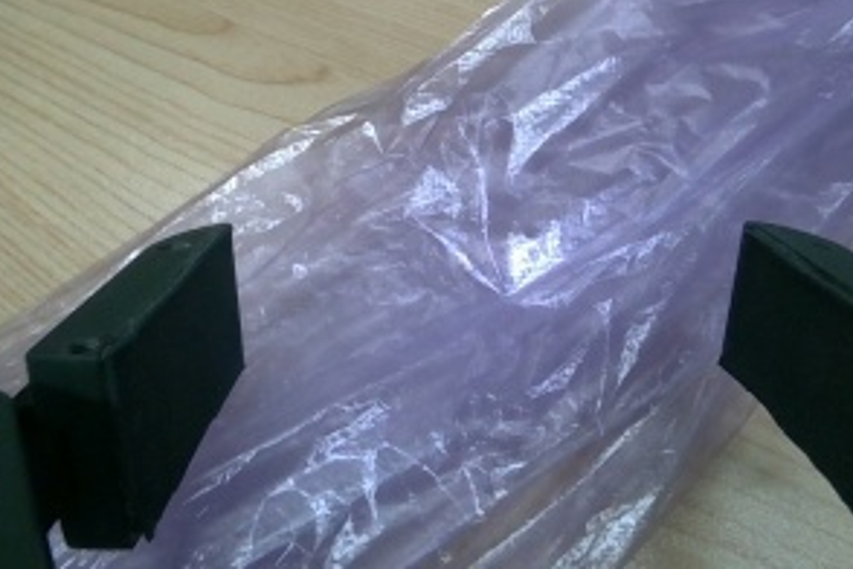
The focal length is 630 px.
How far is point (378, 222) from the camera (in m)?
0.134
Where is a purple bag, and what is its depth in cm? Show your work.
Pixel: (573, 233)
Edge pixels: (365, 96), (646, 527)
Span in the image = √((646 − 365)² + (527 − 96)²) = 515 px
True span ≈ 10.7 cm
Distance from the camera = focal length × true span / span in the image = 630 × 10.7 / 515 = 13.1 cm
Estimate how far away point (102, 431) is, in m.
0.062
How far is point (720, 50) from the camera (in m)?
0.157
